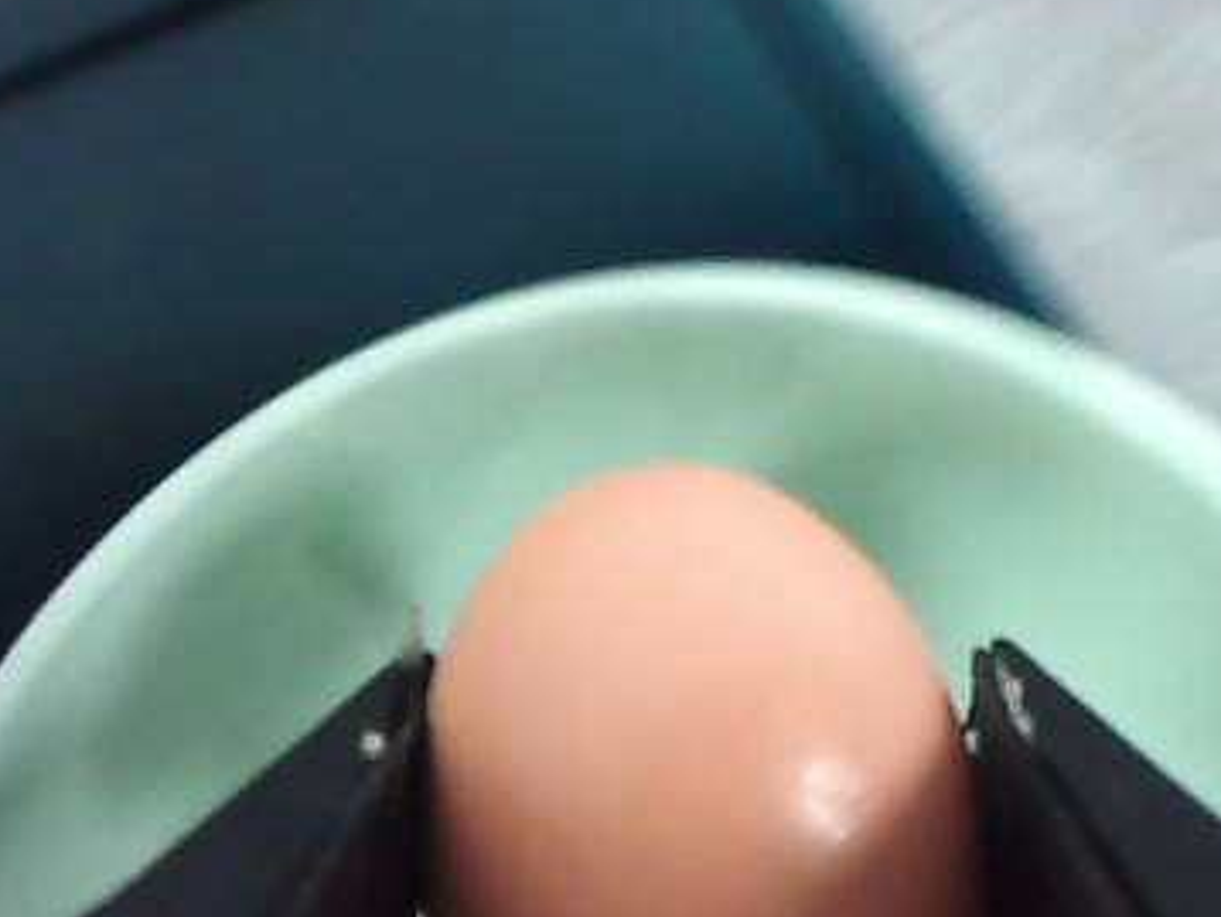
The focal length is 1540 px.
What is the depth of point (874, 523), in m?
0.162
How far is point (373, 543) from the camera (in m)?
0.149
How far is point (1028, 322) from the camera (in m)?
0.202
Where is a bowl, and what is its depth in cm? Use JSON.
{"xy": [1041, 499], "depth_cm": 15.0}
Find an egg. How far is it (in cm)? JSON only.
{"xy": [711, 891], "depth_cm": 10.0}
